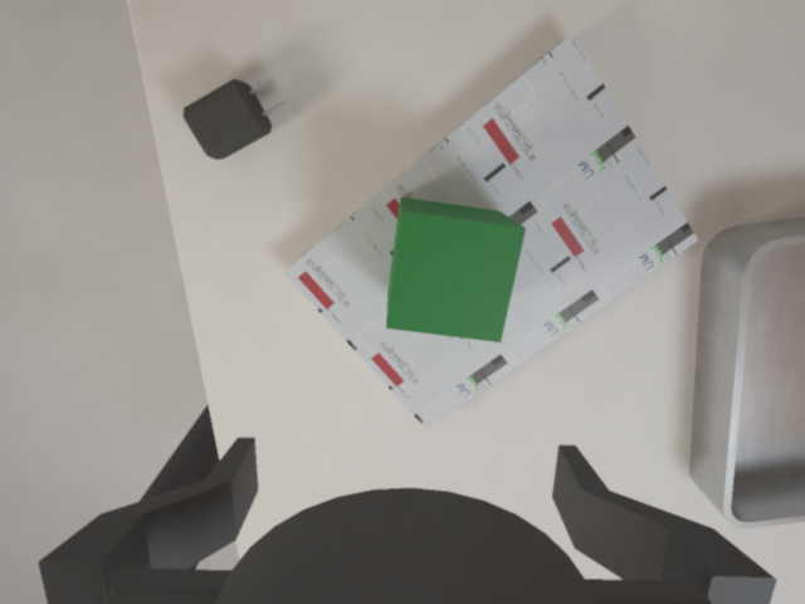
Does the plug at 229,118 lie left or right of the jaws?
Left for the plug at 229,118.
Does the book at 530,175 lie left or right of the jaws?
Right for the book at 530,175.
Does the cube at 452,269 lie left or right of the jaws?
Right for the cube at 452,269.
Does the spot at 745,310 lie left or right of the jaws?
Right for the spot at 745,310.
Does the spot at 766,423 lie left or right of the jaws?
Right for the spot at 766,423.
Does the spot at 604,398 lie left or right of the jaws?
Right for the spot at 604,398.
